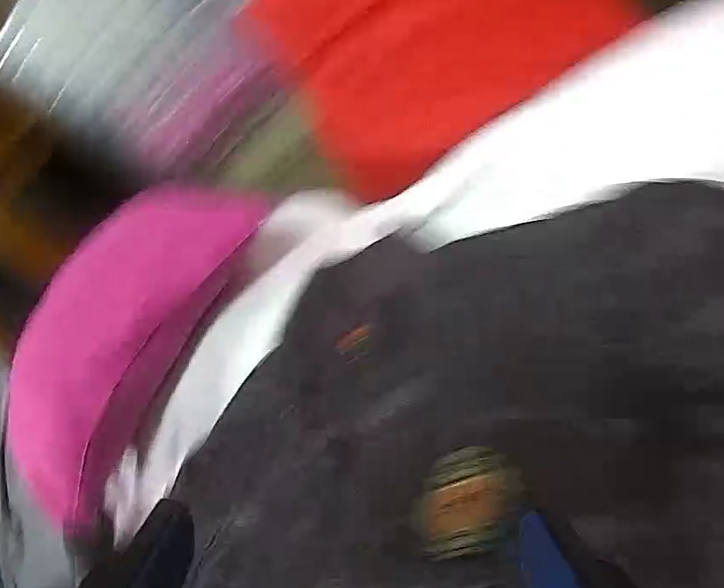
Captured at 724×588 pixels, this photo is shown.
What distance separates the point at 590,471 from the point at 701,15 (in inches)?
16.51

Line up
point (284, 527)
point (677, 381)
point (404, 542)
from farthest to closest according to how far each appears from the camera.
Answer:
1. point (284, 527)
2. point (404, 542)
3. point (677, 381)

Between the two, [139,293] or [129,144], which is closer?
[139,293]

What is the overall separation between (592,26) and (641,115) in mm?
212

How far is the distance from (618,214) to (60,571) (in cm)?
73.8

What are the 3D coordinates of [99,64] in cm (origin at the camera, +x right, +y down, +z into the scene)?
(-42.6, -39.5, 74.2)

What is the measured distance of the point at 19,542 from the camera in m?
0.584

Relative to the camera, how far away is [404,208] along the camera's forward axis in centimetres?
49.5

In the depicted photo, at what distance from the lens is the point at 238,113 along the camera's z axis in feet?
2.717

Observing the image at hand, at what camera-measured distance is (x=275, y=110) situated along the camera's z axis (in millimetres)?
827

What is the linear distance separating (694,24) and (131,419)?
649 millimetres

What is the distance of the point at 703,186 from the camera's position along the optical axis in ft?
0.755

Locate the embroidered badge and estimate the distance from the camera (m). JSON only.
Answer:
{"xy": [466, 503], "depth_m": 0.214}

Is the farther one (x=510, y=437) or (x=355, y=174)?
(x=355, y=174)

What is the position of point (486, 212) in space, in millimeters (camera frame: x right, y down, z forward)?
(97, -65, 404)

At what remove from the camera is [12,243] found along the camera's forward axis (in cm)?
74.0

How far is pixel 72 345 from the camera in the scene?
475mm

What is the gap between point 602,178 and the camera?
0.331 meters
